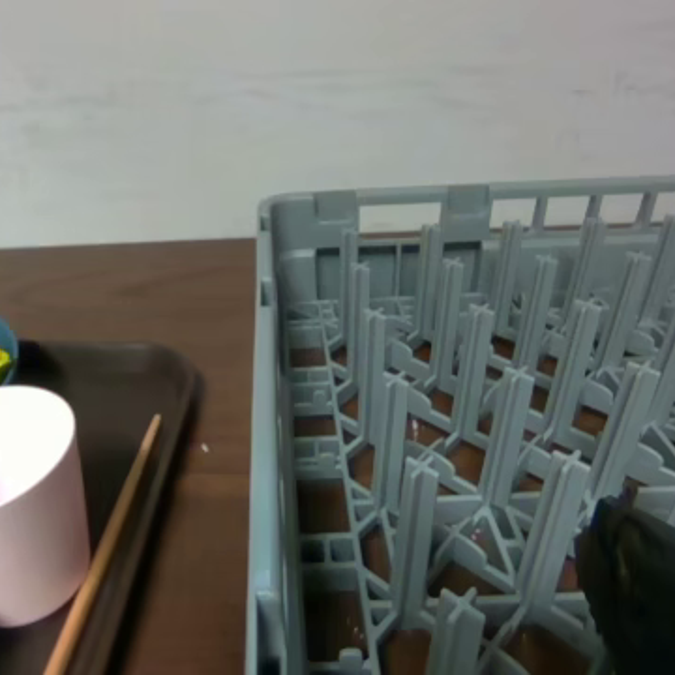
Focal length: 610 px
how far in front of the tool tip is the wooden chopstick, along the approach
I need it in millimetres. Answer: 114 mm.
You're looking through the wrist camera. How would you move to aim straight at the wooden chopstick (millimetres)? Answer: 85 mm left, 148 mm down.
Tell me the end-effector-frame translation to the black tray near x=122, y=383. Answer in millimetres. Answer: 105 mm left, 131 mm down, 290 mm forward.
